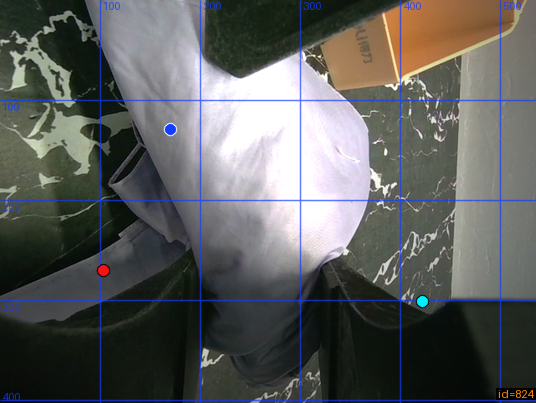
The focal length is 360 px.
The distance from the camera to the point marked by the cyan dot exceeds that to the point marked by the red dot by 25.2 cm.
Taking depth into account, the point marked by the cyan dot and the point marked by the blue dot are 36.6 cm apart.
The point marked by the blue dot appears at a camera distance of 10.1 cm.
